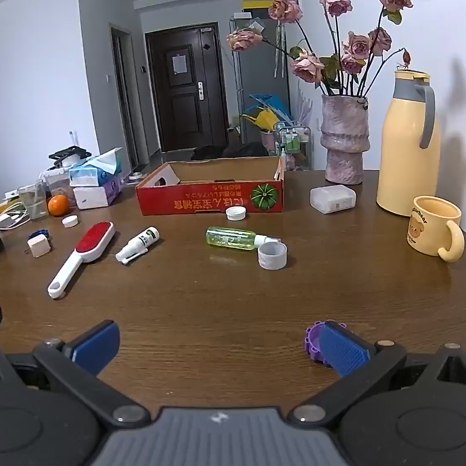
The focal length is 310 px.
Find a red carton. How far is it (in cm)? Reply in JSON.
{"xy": [250, 183], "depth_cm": 63.7}
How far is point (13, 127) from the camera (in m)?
2.708
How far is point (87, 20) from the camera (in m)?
2.324
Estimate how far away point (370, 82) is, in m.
1.028
